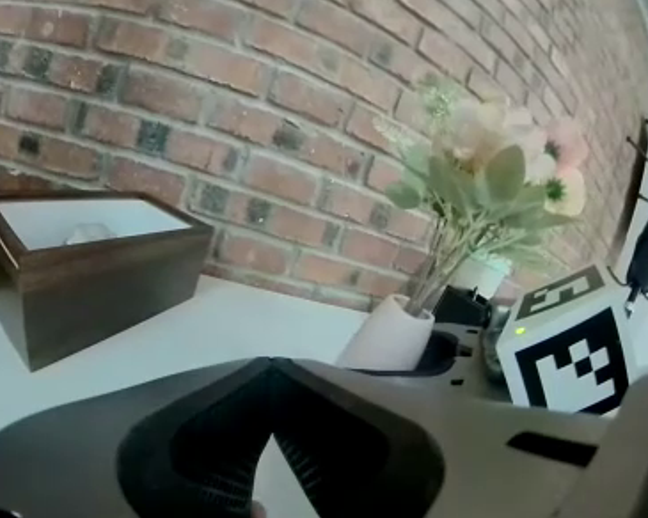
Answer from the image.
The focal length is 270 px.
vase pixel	x=389, y=334
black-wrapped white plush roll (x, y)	black-wrapped white plush roll not found
